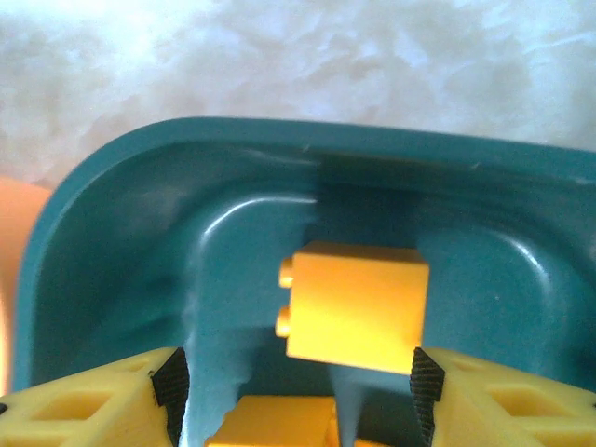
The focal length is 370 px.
Query: how far is the smooth plastic tub at (160, 244) in front of gripper along the direction its pointing
[millimeters] Leave out the unit.
Result: 40
Query: From the wrist camera view, is the smooth plastic tub at (160, 244) on the gripper's left side?
Result: Yes.
Query: Measure how far the smooth plastic tub at (160, 244) sits above or below the gripper's centerline in the wrist view. [millimeters] Leave out the unit. Count up as positive.
Result: 13
